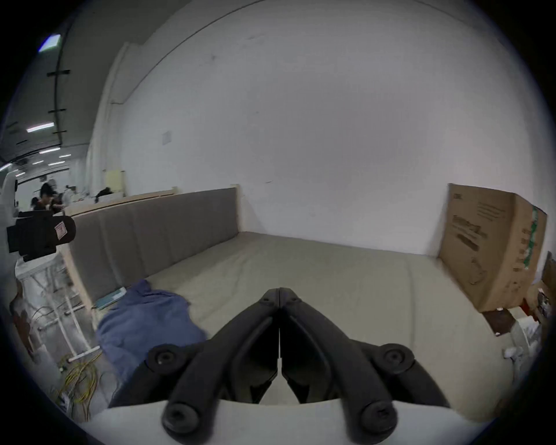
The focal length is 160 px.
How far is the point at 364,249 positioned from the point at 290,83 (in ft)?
4.064

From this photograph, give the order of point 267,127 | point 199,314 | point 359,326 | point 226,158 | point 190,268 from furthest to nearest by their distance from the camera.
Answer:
point 226,158, point 267,127, point 190,268, point 199,314, point 359,326

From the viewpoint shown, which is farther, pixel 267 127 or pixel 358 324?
pixel 267 127

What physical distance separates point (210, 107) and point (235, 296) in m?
1.557

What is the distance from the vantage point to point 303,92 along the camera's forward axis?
34.28 inches

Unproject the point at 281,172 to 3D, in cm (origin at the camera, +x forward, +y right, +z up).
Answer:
(108.6, 2.3, 34.2)

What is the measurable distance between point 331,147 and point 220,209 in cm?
81.5

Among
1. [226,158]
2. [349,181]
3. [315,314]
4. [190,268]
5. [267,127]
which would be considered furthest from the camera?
[226,158]

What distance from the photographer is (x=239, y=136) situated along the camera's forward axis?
115.1 cm

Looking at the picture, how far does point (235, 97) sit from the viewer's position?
1081 millimetres

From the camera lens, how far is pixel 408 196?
2.561ft

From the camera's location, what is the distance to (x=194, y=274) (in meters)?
0.673

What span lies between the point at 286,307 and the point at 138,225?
781 mm

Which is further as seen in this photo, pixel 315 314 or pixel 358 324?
pixel 358 324

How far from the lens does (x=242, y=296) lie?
55.2cm

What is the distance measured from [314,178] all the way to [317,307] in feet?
2.516

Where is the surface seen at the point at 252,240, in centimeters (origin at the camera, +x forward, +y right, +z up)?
(111.8, -17.6, -12.2)

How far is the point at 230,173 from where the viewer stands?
1.266 metres

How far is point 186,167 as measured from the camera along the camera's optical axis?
1.479 metres

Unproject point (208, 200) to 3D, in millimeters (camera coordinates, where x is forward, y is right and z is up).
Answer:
(947, -425, 136)

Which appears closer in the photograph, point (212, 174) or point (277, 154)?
point (277, 154)

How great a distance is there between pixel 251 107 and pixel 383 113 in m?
0.933

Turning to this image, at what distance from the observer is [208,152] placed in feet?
4.322
